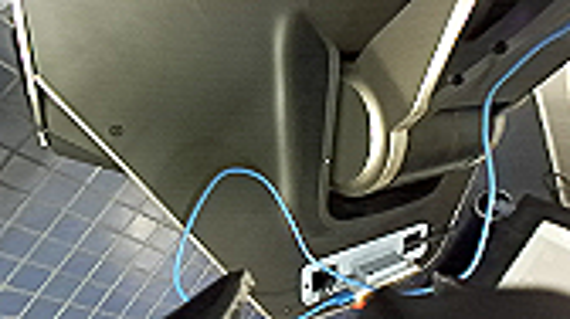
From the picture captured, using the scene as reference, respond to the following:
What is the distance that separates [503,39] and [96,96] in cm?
27.9

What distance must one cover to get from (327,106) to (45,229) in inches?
20.19

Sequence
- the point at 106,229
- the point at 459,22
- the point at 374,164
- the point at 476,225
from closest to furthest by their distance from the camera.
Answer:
the point at 459,22, the point at 374,164, the point at 106,229, the point at 476,225

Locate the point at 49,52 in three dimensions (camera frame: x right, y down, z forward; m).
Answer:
(-0.155, -0.077, 0.202)

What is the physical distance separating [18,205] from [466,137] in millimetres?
620

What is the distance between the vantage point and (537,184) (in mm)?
1332

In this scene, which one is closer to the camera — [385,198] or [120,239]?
[385,198]

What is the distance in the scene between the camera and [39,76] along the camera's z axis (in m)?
0.201

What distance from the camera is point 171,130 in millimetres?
248

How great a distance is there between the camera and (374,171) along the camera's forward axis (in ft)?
0.858

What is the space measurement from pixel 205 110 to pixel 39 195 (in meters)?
0.400

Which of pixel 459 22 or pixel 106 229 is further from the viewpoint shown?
pixel 106 229

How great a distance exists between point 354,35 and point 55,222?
54.4cm

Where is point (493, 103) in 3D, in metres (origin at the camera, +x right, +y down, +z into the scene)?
(0.207, -0.063, 0.295)

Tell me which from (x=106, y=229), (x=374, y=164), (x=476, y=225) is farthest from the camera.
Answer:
(x=476, y=225)

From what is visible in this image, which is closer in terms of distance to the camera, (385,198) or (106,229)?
(385,198)

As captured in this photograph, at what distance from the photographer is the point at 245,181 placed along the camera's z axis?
0.951 feet

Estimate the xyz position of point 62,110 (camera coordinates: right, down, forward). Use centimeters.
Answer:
(-15.8, -4.2, 21.9)

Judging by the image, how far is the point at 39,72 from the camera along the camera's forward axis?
201 millimetres

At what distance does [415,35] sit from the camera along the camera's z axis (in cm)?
21.8

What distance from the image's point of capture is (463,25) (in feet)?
0.670

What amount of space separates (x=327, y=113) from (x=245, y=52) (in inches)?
3.52

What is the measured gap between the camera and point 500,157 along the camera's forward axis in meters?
1.141
